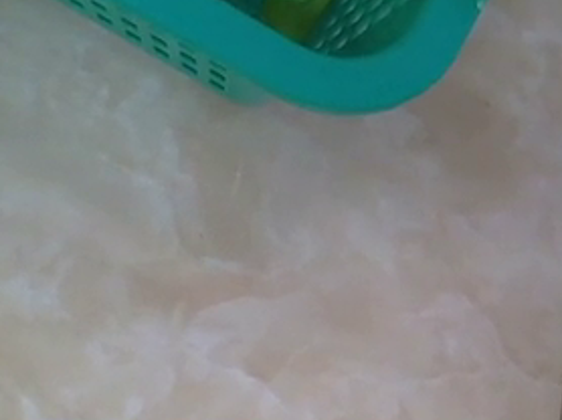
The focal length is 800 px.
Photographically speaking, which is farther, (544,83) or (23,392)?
(544,83)

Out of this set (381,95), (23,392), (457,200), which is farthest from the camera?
(457,200)

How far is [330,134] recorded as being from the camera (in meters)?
0.297

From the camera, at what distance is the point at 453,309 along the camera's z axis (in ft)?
0.945

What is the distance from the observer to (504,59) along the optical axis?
31.9 cm

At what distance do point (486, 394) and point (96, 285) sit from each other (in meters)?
0.143

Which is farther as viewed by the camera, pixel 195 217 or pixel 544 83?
pixel 544 83

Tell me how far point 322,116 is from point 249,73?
116mm

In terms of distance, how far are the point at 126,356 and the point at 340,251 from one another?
0.272ft

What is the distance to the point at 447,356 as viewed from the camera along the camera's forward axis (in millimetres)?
283

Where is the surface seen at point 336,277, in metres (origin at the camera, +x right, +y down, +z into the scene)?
(0.020, 0.024, 0.283)

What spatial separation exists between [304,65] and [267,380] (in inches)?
4.89

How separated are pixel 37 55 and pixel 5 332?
3.79 inches

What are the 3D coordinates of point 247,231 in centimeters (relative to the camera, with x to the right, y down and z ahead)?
(-1.1, 0.8, 28.1)

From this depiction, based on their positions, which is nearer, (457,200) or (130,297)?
(130,297)

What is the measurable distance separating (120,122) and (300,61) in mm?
115

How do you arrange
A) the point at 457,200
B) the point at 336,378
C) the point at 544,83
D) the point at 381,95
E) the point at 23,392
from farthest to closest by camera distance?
the point at 544,83 → the point at 457,200 → the point at 336,378 → the point at 23,392 → the point at 381,95

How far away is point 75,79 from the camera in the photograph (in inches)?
11.15

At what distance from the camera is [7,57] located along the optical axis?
28.0 cm

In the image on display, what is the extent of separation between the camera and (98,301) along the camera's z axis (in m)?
0.265

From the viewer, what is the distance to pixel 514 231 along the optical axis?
301 mm

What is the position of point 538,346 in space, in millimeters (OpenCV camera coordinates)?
(96, 51, 291)

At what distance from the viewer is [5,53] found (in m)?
0.281
